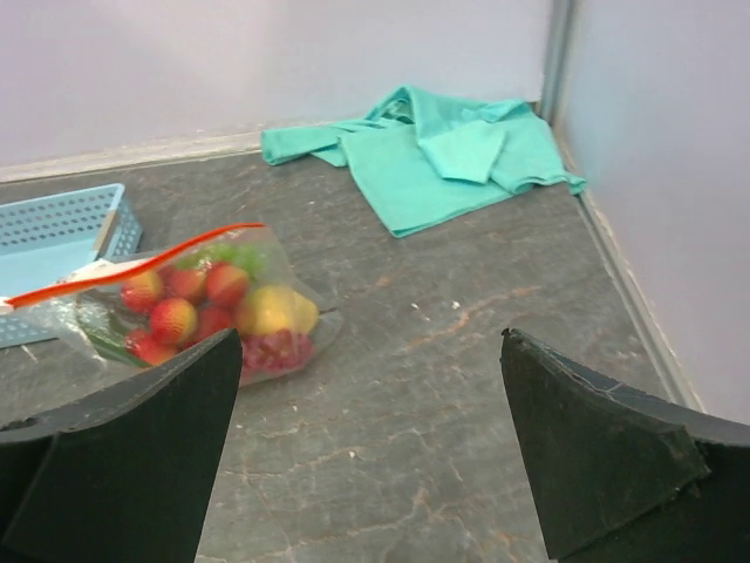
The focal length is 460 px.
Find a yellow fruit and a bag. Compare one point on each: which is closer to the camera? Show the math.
Yellow fruit: at (283, 310), depth ≈ 45.8 cm
Bag: at (136, 311), depth ≈ 37.5 cm
Compare the depths: 37.5 < 45.8
Answer: bag
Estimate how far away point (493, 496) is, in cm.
39.2
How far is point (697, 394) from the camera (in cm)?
43.0
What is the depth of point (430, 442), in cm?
43.0
